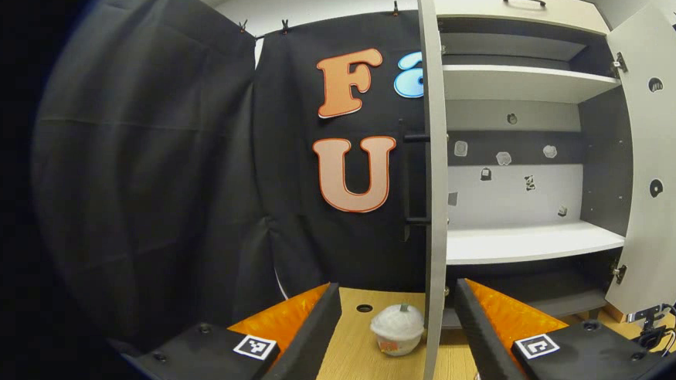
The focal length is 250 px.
<question>Please report how much more distance separates the camera from point (508,161) than from the white shelf seen at (530,242). [inches] Leave out the unit.</question>
<answer>7</answer>
<question>Does point (227,54) sit beyond the 100 inches mark from the camera?</question>
<answer>no</answer>
<question>Which has the larger distance to the camera, point (383,304) or point (290,231)?</question>
<answer>point (290,231)</answer>
<question>For this image, determine the depth of point (205,173). [inches] Leave out the unit.</question>
<answer>38</answer>
<question>Of point (197,138) and point (476,274), is the latter farther from the camera?</question>
<answer>no</answer>
